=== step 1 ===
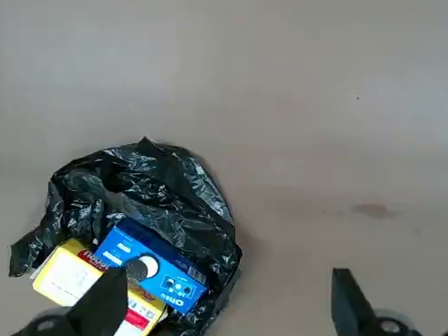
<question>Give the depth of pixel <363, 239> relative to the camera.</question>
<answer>23.1 inches.</answer>
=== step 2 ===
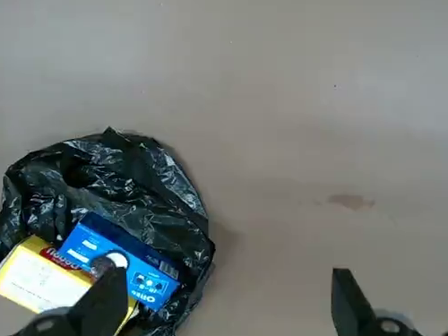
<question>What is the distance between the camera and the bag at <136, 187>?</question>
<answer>18.7 inches.</answer>
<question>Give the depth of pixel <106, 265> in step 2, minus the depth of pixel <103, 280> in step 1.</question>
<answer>15.9 inches.</answer>
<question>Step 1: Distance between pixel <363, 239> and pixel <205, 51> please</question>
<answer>16.2 inches.</answer>
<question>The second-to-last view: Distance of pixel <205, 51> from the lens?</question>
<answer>21.4 inches.</answer>
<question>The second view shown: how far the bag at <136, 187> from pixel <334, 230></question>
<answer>13.2 inches.</answer>
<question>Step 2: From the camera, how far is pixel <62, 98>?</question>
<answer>20.7 inches.</answer>
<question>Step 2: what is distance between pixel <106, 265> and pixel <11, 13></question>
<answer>15.0 inches.</answer>
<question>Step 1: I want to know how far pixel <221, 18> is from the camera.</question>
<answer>21.1 inches.</answer>
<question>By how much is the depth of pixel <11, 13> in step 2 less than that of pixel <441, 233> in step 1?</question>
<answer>3.2 inches.</answer>
